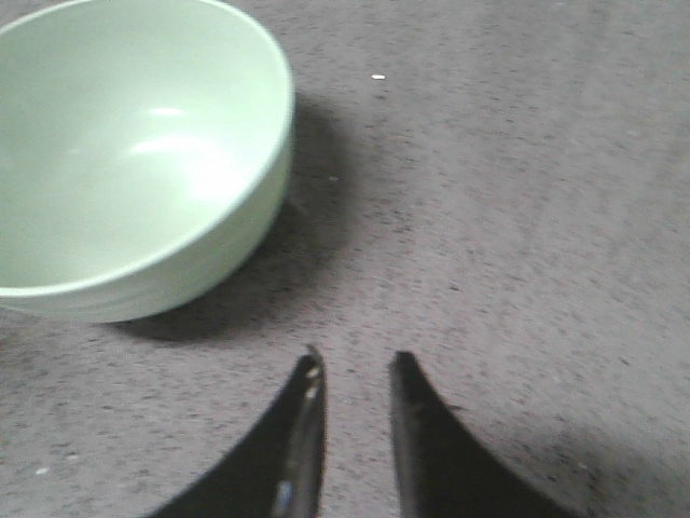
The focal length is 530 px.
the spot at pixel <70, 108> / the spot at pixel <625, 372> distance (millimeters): 347
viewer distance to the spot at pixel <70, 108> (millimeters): 329
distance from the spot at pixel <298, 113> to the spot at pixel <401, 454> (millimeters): 326
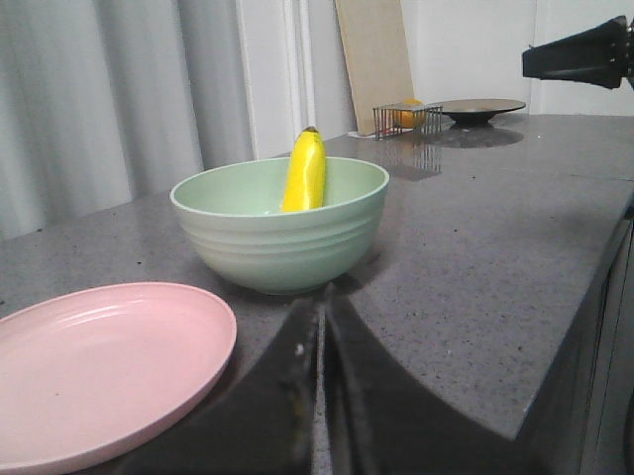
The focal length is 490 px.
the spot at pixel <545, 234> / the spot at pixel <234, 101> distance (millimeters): 601
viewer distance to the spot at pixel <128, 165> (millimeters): 774
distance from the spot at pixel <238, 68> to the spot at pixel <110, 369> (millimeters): 679
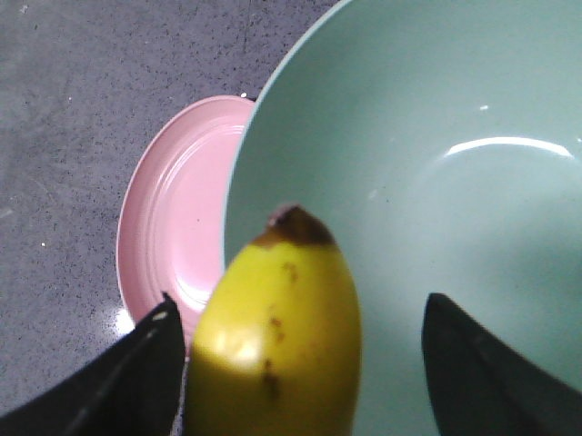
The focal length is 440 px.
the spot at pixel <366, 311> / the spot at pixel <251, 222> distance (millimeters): 76
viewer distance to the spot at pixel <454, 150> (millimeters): 235
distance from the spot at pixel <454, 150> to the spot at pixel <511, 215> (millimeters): 44
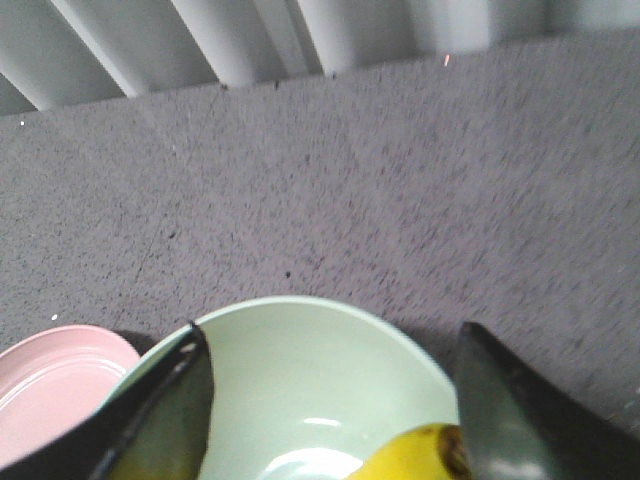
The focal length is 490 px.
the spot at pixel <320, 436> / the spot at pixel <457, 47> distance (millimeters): 369
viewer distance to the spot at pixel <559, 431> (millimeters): 70
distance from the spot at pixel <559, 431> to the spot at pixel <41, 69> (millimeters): 708
